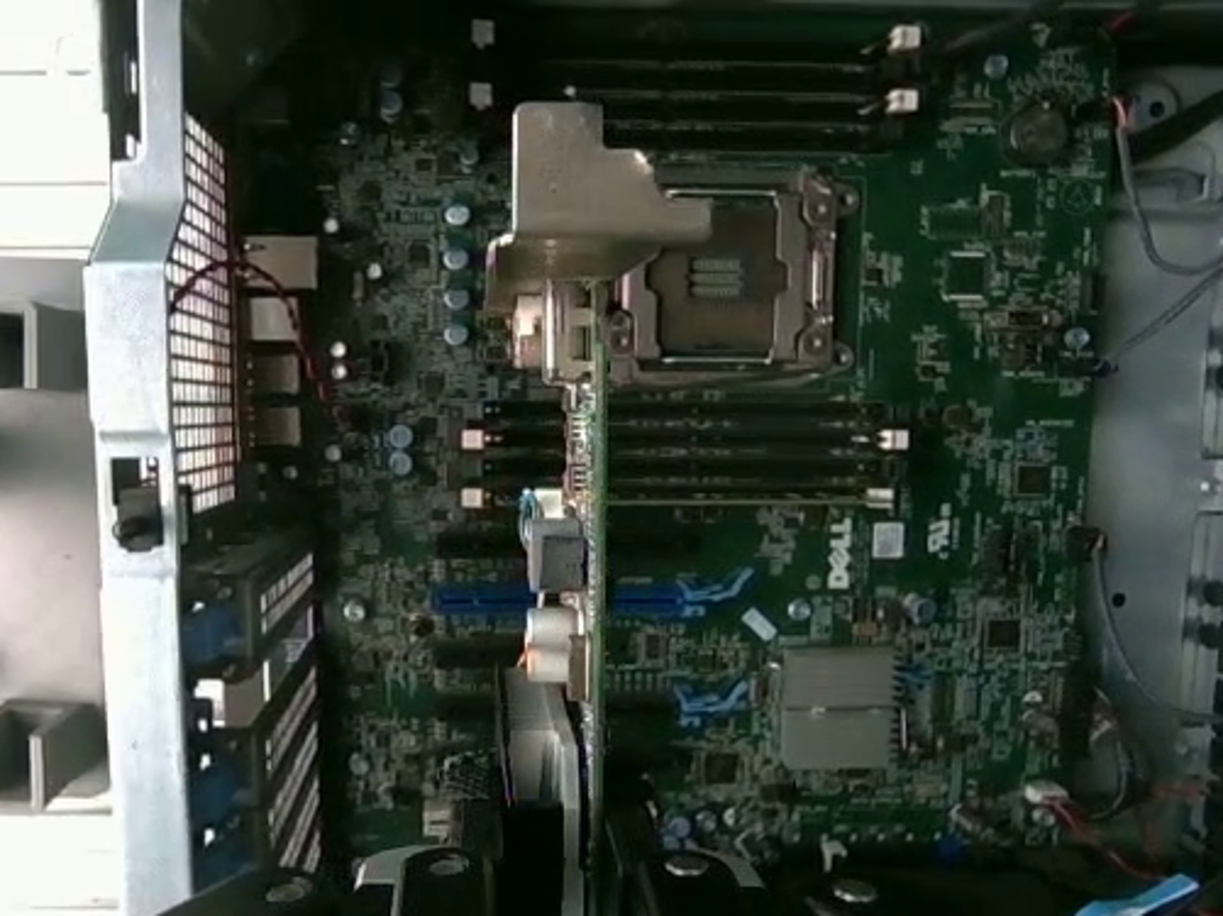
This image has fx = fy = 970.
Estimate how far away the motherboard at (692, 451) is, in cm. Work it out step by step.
Physical size ≈ 28.8 cm
Endpoints: (306, 471), (1087, 432)
Apparent size = √((1087 - 306)² + (471 - 432)²) = 782 px
Depth = focal length · physical size / apparent size = 970 · 28.8 / 782 = 35.7 cm
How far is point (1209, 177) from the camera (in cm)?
35.8
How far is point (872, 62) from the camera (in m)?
0.331
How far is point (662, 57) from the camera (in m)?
0.333
